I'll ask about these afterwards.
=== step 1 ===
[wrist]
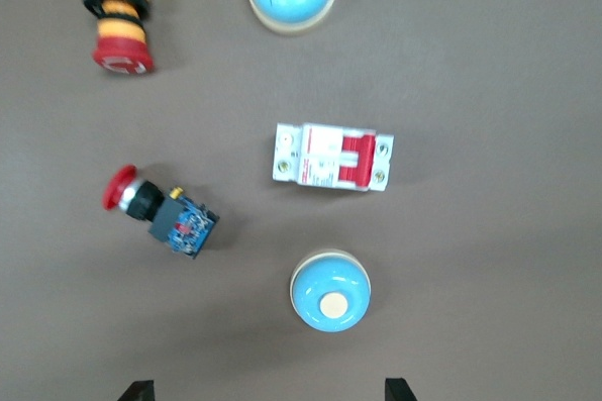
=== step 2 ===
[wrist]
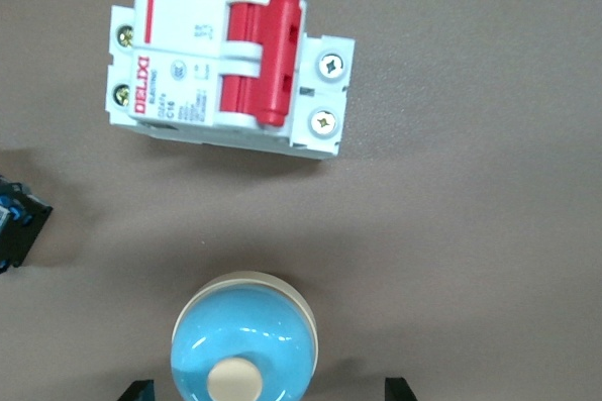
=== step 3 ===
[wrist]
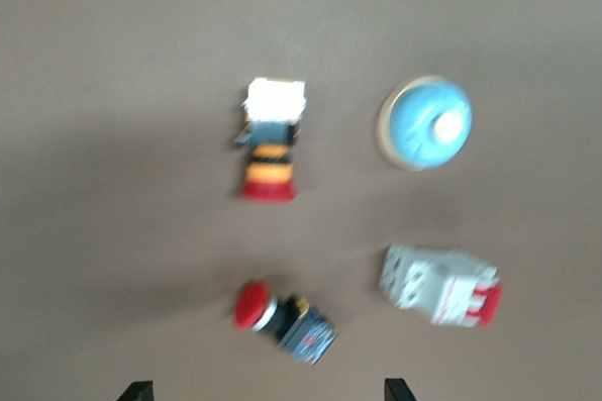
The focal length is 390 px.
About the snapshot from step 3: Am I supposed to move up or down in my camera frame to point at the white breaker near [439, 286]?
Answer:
Up.
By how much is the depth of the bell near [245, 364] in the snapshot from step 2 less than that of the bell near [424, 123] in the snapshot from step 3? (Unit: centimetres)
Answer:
12.6 centimeters.
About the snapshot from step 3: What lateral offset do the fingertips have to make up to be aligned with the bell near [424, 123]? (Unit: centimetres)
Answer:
10.1 centimeters to the right.
